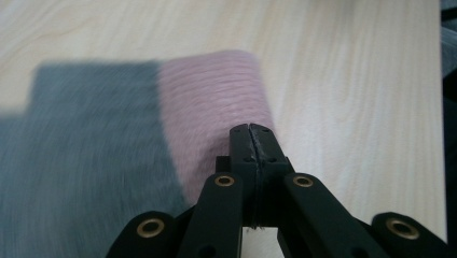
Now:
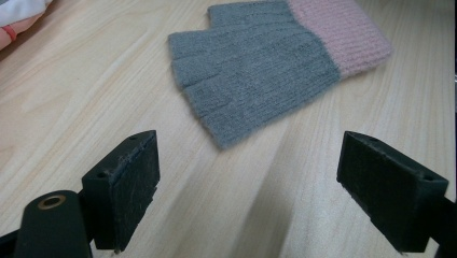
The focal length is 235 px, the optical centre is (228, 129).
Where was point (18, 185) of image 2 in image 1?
out of view
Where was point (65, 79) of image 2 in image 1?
out of view
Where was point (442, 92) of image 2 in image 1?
[429, 102]
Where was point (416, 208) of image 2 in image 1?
on the gripper
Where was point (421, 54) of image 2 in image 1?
[406, 53]
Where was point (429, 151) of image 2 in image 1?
[418, 180]
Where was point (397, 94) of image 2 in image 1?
[382, 111]
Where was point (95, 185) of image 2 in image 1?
on the gripper
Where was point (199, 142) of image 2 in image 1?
hidden
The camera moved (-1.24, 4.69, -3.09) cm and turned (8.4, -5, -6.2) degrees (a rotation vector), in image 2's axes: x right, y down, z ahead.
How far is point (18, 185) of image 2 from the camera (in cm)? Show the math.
In image 1: out of view, so can't triangulate
Depth by eye ≈ 11.7 cm
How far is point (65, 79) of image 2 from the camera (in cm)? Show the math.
In image 1: out of view, so can't triangulate
Depth by eye ≈ 14.8 cm
